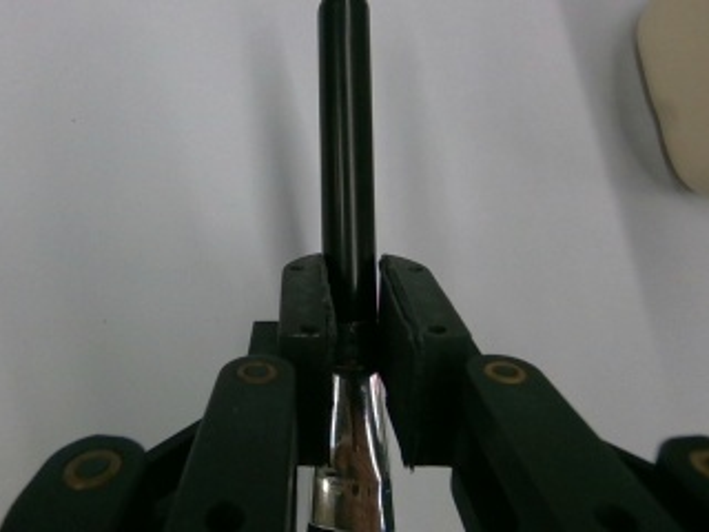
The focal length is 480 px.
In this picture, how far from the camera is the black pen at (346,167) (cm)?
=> 8.9
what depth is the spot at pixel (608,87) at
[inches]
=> 7.1
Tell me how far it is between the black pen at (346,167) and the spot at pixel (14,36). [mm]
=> 123
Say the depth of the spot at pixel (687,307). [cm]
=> 17.9
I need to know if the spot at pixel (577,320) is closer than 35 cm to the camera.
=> Yep.
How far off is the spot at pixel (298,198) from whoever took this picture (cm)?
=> 15.2
